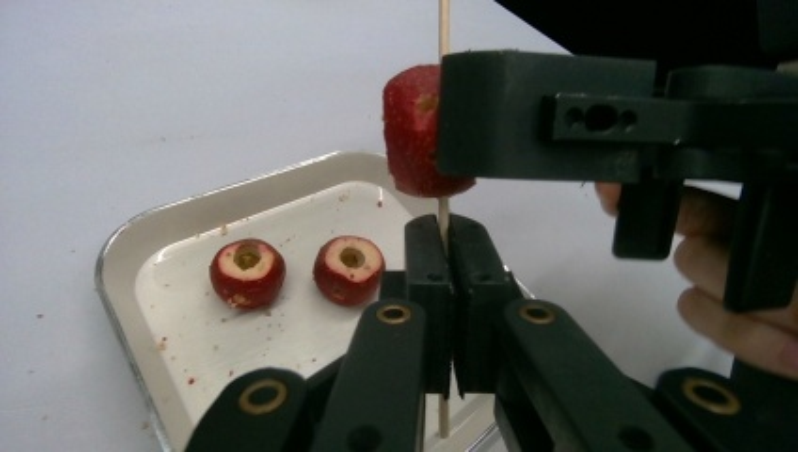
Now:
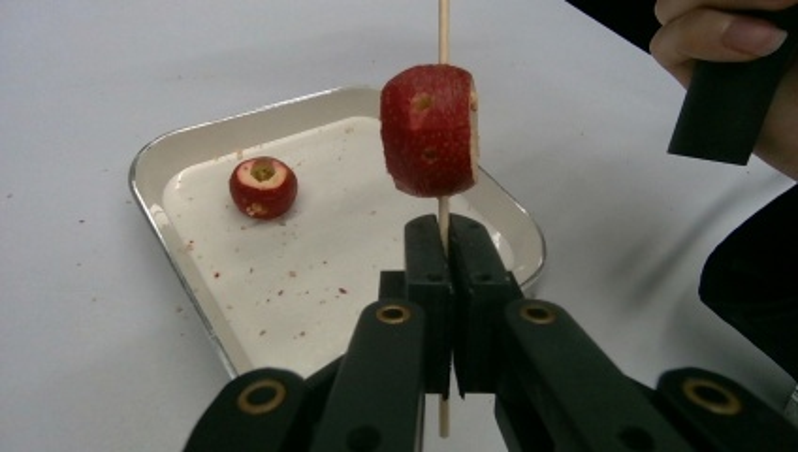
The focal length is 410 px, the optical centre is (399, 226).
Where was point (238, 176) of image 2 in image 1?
[219, 263]
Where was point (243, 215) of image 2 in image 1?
[225, 305]
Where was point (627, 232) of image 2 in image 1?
[638, 308]
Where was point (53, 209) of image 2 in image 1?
[7, 302]
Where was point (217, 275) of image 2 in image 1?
[191, 381]
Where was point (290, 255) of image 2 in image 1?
[275, 352]
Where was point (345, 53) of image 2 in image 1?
[340, 109]
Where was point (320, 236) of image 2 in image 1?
[309, 327]
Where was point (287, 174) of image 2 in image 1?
[273, 260]
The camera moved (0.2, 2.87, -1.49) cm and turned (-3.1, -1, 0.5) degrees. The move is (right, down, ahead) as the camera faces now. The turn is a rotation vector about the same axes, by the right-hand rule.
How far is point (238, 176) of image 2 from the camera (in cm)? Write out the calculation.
In image 1: (219, 263)
Lens distortion: small
Without the rotation = (219, 263) rotated by (3.1, 1, -0.5) degrees = (228, 242)
Disparity in y = 242 - 176 = 66 px
Pixels from centre = 242 - 226 = 16 px
Depth = (focal length * move down - pixels from centre * move ahead) / disparity = (410 * 2.87 - 16 * (-1.49)) / 66 = (1176.7 - (-23.84)) / 66 = 1200.54 / 66 = 18.2 cm
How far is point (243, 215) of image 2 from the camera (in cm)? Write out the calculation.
In image 1: (225, 305)
Lens distortion: small
Without the rotation = (225, 305) rotated by (3.1, 1, -0.5) degrees = (235, 283)
Disparity in y = 283 - 215 = 68 px
Pixels from centre = 283 - 226 = 57 px
Depth = (focal length * move down - pixels from centre * move ahead) / disparity = (410 * 2.87 - 57 * (-1.49)) / 68 = (1176.7 - (-84.93)) / 68 = 1261.63 / 68 = 18.6 cm
